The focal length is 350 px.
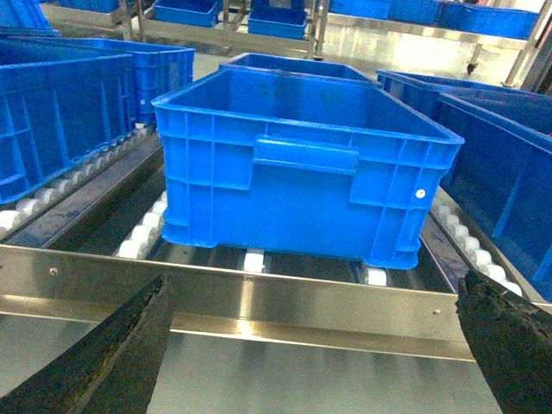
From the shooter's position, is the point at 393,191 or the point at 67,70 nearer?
the point at 393,191

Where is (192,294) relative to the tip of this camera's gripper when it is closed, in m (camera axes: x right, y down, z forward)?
(-0.103, 0.063, 0.266)

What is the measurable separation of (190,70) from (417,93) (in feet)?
2.20

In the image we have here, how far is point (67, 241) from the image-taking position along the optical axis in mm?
404

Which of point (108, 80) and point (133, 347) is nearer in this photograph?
point (133, 347)

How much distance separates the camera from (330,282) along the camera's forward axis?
0.35 meters

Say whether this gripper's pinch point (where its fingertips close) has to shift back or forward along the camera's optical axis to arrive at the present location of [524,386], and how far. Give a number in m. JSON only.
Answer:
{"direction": "back", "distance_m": 0.026}

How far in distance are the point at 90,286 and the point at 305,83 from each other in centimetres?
54.7

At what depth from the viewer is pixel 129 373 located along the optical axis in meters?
0.07

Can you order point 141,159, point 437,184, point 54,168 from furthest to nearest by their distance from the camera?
point 141,159 > point 54,168 > point 437,184

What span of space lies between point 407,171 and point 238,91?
1.514ft

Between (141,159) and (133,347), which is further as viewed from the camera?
(141,159)

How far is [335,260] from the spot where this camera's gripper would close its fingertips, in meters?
0.34

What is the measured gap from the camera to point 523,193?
1.607 feet

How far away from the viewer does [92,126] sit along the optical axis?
63.8 cm

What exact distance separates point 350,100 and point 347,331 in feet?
1.63

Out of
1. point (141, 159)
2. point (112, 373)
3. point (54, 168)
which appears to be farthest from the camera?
point (141, 159)

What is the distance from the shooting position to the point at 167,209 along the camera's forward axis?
395 millimetres

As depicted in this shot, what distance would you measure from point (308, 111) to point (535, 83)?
75.0cm

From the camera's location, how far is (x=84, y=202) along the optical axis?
470mm

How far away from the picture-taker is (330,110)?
72.4 centimetres

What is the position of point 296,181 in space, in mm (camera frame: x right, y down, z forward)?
(15, -34, 363)

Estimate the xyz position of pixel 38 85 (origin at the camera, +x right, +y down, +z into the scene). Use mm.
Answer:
(-340, -180, 480)

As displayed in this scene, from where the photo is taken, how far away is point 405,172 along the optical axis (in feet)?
1.18

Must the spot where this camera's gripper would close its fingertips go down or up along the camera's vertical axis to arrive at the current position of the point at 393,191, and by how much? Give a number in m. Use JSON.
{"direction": "up", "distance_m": 0.047}

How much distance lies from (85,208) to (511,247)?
597mm

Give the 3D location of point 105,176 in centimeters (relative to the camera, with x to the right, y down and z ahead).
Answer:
(-28.0, -6.1, 54.9)
